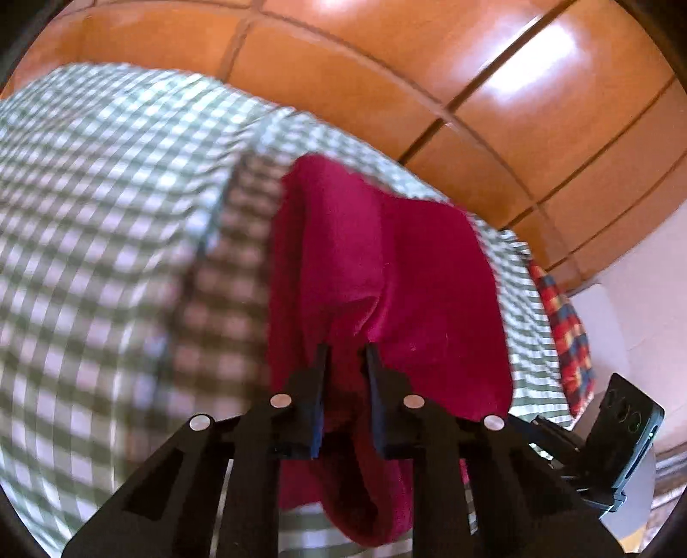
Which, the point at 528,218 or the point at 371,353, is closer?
the point at 371,353

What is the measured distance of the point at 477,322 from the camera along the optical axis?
19.0cm

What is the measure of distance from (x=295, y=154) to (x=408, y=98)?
0.26 m

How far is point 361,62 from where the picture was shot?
12.40 inches

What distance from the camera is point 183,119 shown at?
8.75 inches

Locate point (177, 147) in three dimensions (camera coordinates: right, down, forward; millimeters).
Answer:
(-172, -147, 205)

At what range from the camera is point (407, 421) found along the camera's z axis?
0.235 ft

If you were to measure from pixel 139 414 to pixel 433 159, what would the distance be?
58.8cm

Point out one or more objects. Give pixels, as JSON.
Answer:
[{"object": "dark red garment", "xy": [387, 266]}, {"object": "green-and-white checked cloth", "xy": [107, 215]}]

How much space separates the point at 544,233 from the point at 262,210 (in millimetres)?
825

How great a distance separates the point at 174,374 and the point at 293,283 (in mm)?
97

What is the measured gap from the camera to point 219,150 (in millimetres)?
219

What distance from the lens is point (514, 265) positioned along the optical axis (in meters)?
0.55

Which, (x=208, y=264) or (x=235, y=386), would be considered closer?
(x=235, y=386)

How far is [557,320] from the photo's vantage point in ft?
1.64

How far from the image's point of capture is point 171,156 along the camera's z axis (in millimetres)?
197

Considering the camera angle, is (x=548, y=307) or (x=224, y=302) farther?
(x=548, y=307)

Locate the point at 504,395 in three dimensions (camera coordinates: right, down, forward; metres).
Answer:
(0.130, 0.086, 0.171)
